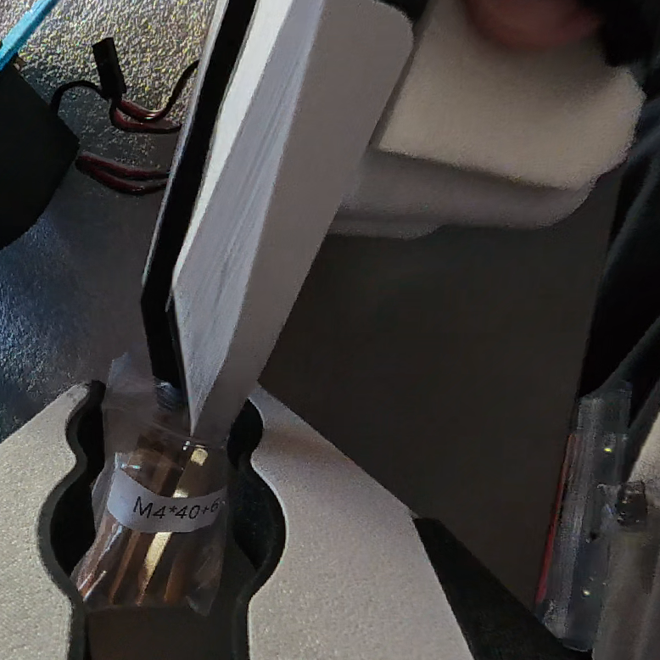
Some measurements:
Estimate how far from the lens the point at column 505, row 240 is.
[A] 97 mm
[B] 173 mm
B
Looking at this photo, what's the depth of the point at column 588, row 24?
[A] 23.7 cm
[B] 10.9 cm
B
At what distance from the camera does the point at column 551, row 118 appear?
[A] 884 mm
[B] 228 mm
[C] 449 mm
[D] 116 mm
D
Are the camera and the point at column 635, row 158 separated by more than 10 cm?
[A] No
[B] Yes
B
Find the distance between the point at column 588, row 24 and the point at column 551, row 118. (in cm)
1.2 cm
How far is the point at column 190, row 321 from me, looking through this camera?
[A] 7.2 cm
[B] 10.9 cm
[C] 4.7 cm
B
